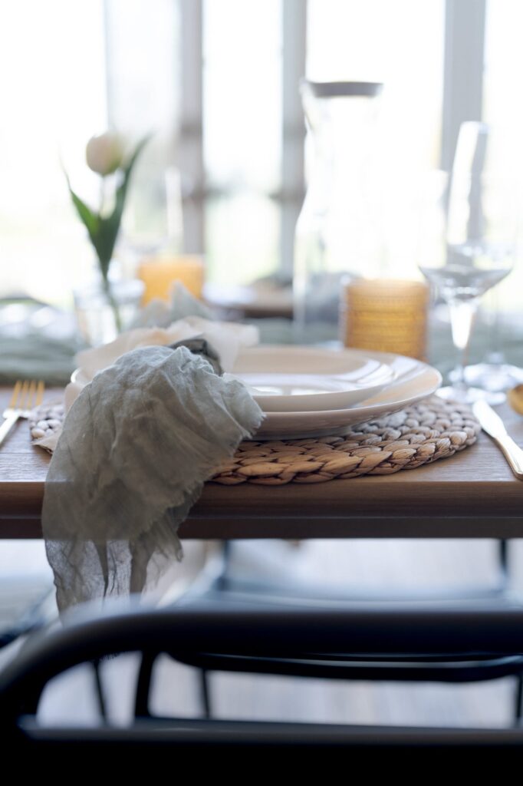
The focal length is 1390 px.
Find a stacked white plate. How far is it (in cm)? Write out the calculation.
Location: (320, 386)
Opposite edges: (66, 392), (439, 383)
Size in pixels = sqrt((439 - 66)^2 + (392 - 383)^2) = 373 px
Actual size ≈ 29.8 cm
Depth = focal length * actual size / size in pixels = 1390 * 29.8 / 373 = 111.1 cm
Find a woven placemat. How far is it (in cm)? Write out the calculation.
Location: (330, 455)
Opposite edges: (35, 443), (475, 439)
Size in pixels = sqrt((475 - 35)^2 + (443 - 439)^2) = 440 px
Actual size ≈ 32.7 cm
Depth = focal length * actual size / size in pixels = 1390 * 32.7 / 440 = 103.3 cm
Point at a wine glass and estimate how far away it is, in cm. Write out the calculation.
Location: (476, 237)
Opposite edges: (459, 400), (488, 127)
Size in pixels = sqrt((488 - 459)^2 + (400 - 127)^2) = 275 px
Actual size ≈ 24.4 cm
Depth = focal length * actual size / size in pixels = 1390 * 24.4 / 275 = 123.3 cm
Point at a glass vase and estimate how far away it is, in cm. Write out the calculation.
Location: (333, 203)
Opposite edges: (320, 339), (348, 83)
Size in pixels = sqrt((348 - 320)^2 + (339 - 83)^2) = 258 px
Actual size ≈ 26.4 cm
Depth = focal length * actual size / size in pixels = 1390 * 26.4 / 258 = 142.2 cm
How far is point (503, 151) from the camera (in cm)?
123.4
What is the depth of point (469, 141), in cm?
124.7
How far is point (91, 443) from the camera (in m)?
0.96
